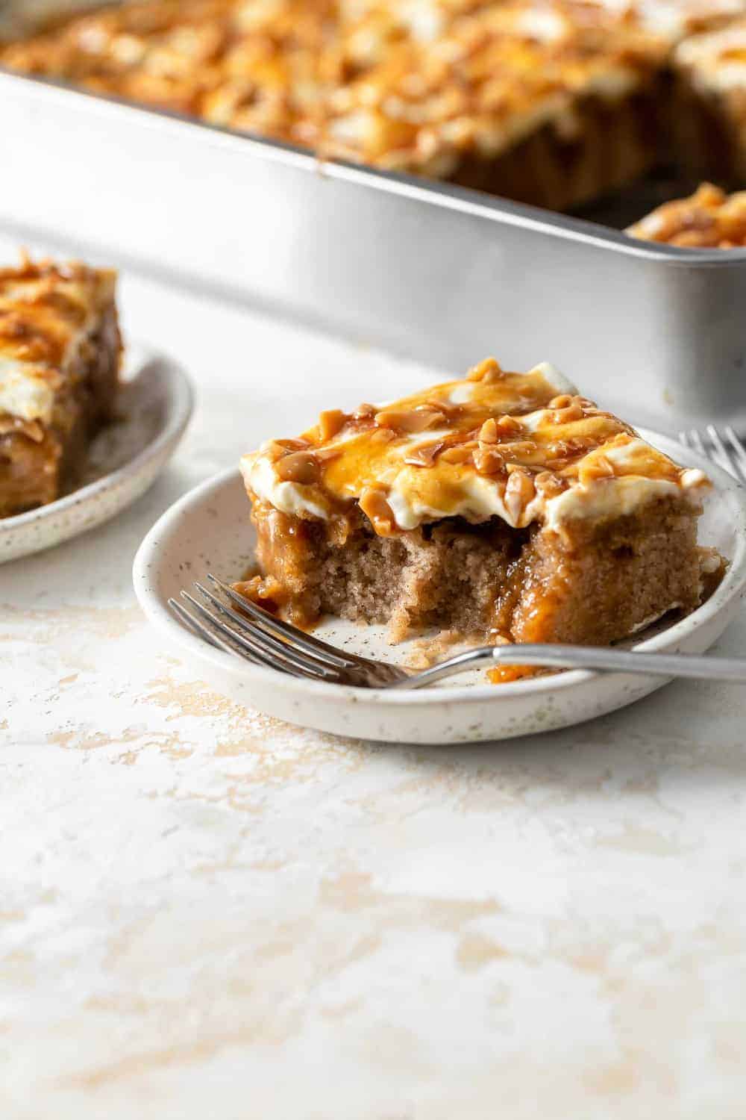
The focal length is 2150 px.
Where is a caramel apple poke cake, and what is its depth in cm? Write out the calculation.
Pixel: (477, 517)
Edges: (252, 510), (694, 523)
Size in the image = sqrt((694 - 252)^2 + (523 - 510)^2) = 442 px
True size ≈ 9.4 cm
Depth = focal length * true size / size in the image = 2150 * 9.4 / 442 = 45.7 cm
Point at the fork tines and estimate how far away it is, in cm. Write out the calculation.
Pixel: (273, 640)
Edges: (170, 599), (398, 680)
Size in the image = sqrt((398 - 170)^2 + (680 - 599)^2) = 242 px
True size ≈ 5.1 cm
Depth = focal length * true size / size in the image = 2150 * 5.1 / 242 = 45.3 cm
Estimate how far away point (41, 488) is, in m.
0.534
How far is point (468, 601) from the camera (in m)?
0.464
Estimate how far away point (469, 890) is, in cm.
40.3
